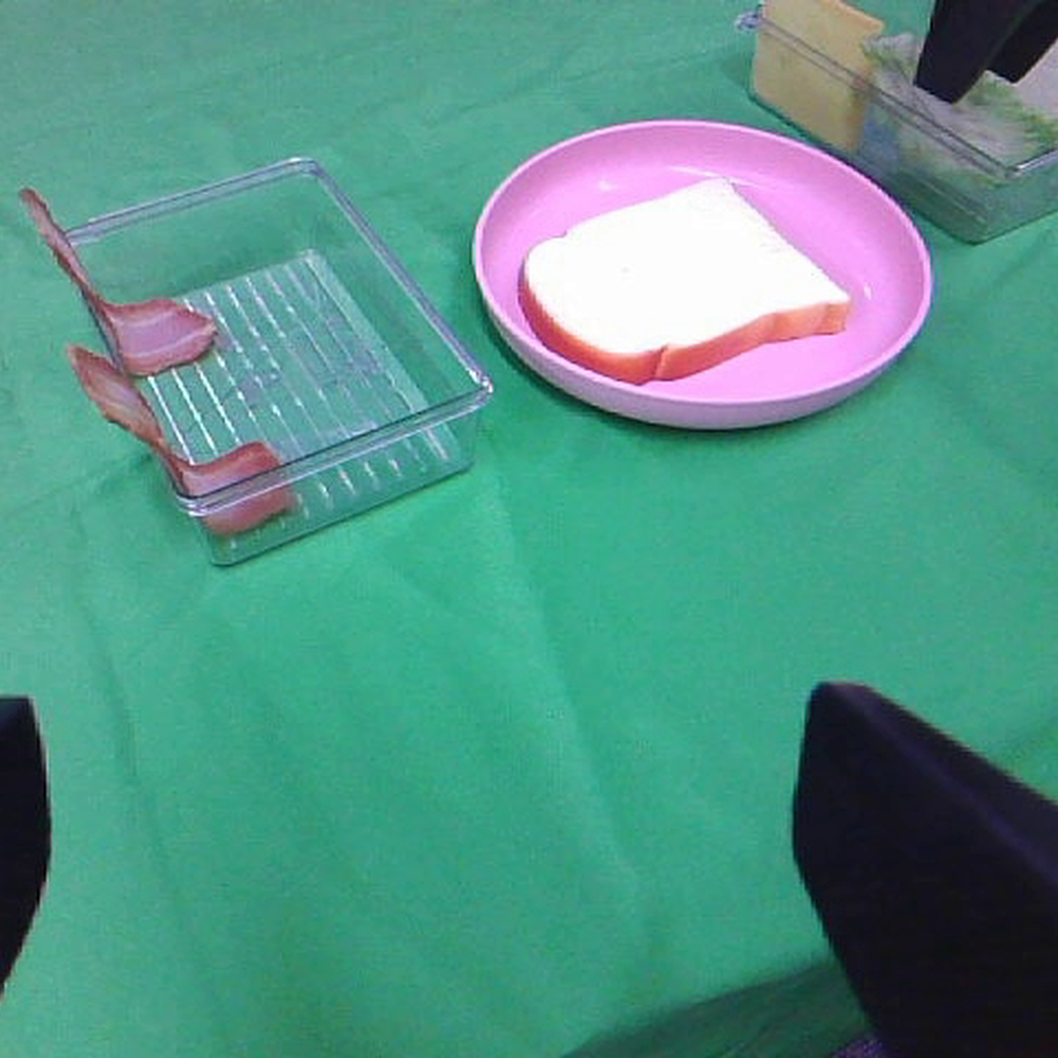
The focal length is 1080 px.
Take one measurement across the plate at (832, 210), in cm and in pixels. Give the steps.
True span: about 20.7 cm
Opposite edges: (477, 275), (931, 275)
Span in pixels = 931 - 477 = 454 px
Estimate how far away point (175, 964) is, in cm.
34.3
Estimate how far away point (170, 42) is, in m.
0.721
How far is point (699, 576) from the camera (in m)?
0.432
